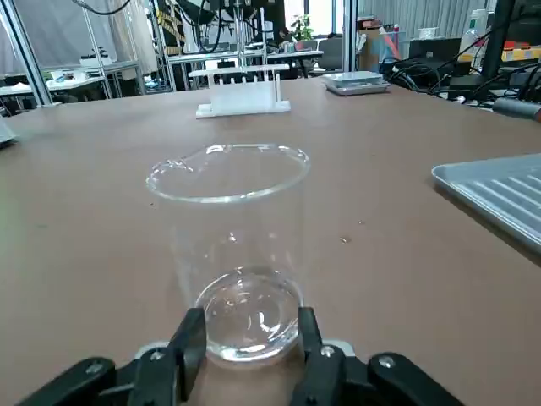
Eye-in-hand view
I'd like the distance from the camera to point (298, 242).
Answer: Roughly 0.264 m.
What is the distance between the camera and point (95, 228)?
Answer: Roughly 0.317 m.
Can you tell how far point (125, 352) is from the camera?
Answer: Roughly 0.184 m.
